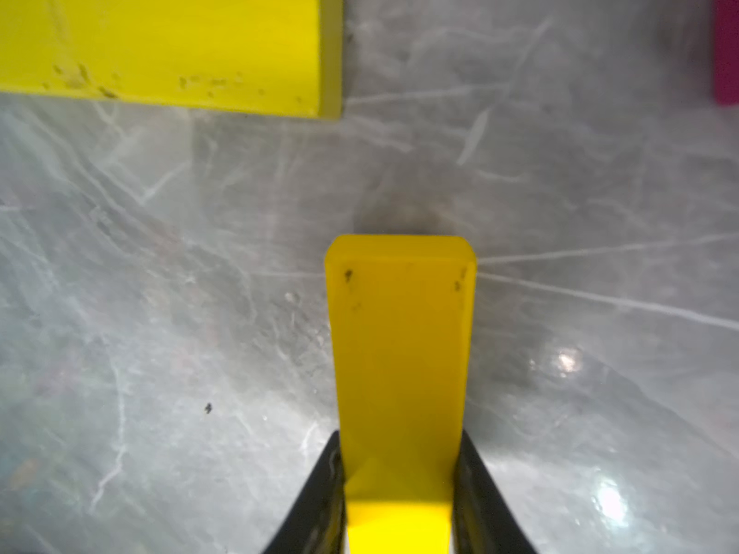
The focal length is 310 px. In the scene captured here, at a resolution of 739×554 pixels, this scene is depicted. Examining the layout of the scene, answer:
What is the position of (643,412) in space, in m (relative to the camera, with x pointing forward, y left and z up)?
(0.080, -0.074, -0.034)

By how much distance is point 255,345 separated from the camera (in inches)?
3.82

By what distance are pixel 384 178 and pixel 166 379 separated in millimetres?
97

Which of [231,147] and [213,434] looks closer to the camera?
[231,147]

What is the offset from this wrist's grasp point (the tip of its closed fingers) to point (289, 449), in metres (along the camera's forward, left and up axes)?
(0.014, 0.033, -0.007)

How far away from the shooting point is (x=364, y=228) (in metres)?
0.078

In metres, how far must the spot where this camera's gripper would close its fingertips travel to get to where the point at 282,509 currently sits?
0.057

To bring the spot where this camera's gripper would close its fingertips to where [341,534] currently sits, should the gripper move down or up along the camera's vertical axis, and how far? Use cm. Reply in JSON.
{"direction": "down", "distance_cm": 2.0}

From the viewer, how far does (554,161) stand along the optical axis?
6.5 cm

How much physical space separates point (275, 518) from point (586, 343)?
12.6 centimetres

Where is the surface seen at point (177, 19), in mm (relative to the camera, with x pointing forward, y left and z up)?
(57, 35, 43)

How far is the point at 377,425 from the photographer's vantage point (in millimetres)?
74

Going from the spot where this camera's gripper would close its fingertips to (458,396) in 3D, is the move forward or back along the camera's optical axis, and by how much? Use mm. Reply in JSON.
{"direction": "back", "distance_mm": 26}

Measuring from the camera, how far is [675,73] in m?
0.055

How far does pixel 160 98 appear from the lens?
0.063 m

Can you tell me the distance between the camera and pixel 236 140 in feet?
0.249

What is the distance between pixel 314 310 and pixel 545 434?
0.246 ft

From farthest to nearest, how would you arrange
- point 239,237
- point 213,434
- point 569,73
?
1. point 213,434
2. point 239,237
3. point 569,73

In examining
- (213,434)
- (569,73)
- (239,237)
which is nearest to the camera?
(569,73)

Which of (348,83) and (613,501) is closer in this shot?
(348,83)

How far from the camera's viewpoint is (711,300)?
6.8 centimetres

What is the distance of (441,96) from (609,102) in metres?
0.033

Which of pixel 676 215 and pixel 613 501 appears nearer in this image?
pixel 676 215

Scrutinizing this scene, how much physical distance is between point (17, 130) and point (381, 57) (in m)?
0.098

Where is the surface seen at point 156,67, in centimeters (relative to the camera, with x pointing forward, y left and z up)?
(6.1, 4.0, 3.7)

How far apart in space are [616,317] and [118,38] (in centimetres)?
12.1

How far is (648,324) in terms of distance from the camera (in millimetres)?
72
